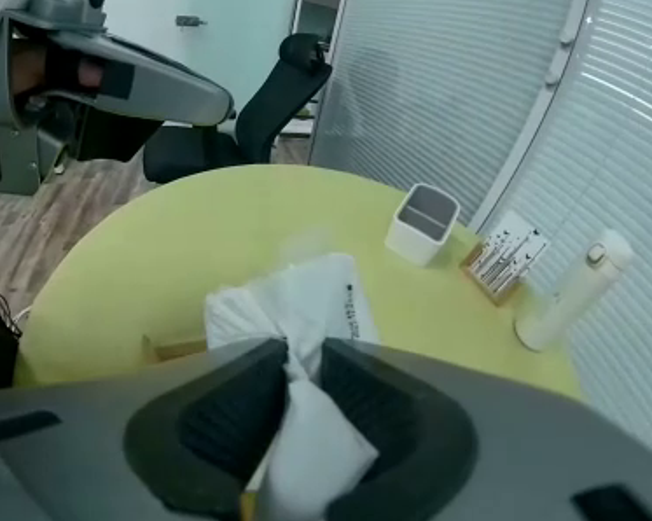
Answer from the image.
Q1. How far away does the surface at (205, 156) sit from the point where this was shot?
A1. Roughly 929 millimeters.

Q2. Locate any box with one point.
A2. (170, 348)

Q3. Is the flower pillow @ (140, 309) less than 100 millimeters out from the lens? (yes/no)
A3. I don't see a flower pillow.

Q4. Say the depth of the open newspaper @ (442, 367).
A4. I don't see an open newspaper.

